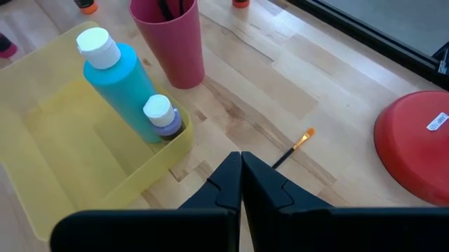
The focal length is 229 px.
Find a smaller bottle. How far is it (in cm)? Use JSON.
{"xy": [162, 116], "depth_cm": 22.0}
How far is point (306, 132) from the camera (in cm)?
30.5
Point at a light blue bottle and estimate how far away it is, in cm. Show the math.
Position in the image: (123, 77)
Opposite edges: (106, 100), (142, 66)
Apparent span = sqrt((142 - 106)^2 + (100 - 66)^2) = 50 px
Real span: about 4.6 cm
Distance from the camera = focal length * real span / apparent span = 229 * 4.6 / 50 = 21.1 cm
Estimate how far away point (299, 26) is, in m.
0.395
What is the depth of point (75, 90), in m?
0.367
